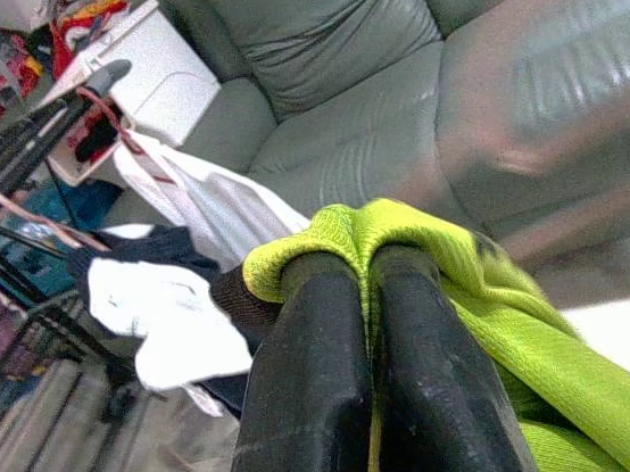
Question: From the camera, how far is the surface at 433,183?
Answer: 751 millimeters from the camera.

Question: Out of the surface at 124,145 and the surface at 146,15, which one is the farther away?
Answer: The surface at 146,15 is more distant.

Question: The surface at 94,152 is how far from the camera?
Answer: About 1202 millimeters.

